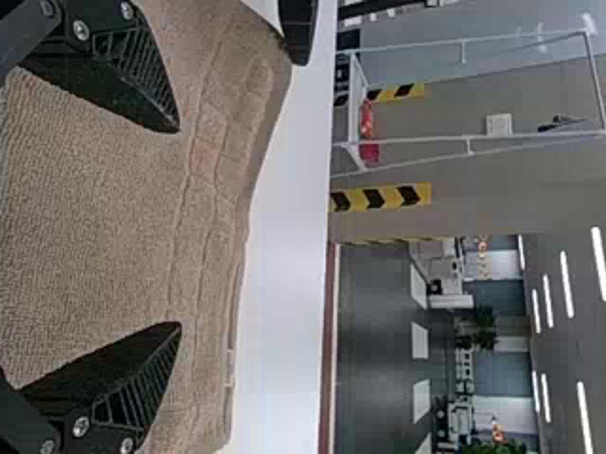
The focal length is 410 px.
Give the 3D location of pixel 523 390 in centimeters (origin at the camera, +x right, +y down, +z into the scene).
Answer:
(740.6, 551.3, 1314.3)

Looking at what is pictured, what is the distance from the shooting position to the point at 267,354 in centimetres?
40.9

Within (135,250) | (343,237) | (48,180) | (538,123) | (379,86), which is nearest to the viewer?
(48,180)

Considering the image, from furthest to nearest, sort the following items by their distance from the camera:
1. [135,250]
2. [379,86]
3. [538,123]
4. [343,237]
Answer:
1. [343,237]
2. [379,86]
3. [538,123]
4. [135,250]

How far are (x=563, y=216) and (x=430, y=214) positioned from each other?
0.77 metres

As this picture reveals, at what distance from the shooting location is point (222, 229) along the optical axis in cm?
32.6

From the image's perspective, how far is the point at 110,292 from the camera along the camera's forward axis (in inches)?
9.18

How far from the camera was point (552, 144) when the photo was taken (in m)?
1.86

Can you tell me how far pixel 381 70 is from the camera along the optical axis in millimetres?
2328

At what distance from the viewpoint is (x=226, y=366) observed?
0.32 metres

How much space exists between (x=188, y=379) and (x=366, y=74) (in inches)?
91.88

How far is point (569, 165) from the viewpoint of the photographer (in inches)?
71.62

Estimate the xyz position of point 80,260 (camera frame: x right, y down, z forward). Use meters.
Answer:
(-0.114, 0.017, 0.221)

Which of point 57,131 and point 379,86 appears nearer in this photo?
point 57,131

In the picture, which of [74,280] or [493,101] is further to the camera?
[493,101]

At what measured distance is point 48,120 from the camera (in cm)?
20.9

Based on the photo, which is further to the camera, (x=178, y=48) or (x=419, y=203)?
(x=419, y=203)

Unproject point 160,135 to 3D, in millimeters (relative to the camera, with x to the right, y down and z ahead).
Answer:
(-93, -60, 277)

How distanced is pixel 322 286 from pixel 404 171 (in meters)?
1.71

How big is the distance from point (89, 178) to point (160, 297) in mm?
85

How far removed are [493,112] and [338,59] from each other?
3.272 ft

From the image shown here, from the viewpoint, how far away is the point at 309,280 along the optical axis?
507 millimetres

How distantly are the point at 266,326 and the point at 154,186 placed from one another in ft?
0.64
